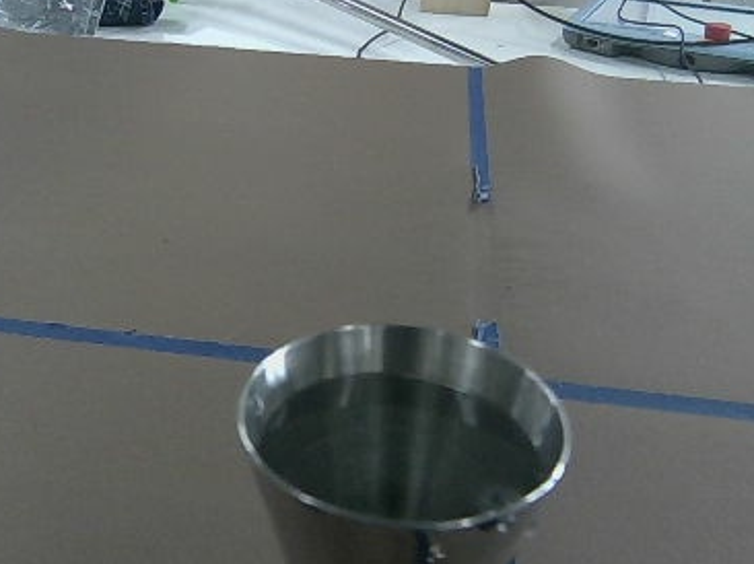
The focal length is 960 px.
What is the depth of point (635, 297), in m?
0.405
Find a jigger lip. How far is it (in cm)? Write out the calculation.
Pixel: (495, 517)
Edges: (237, 421), (568, 435)
Size in pixels = sqrt((568 - 237)**2 + (435 - 421)**2) = 331 px
Physical size ~ 4.8 cm
Distance from the camera = focal length * physical size / size in pixels = 960 * 4.8 / 331 = 13.9 cm
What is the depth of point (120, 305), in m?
0.386
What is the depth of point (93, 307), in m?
0.383
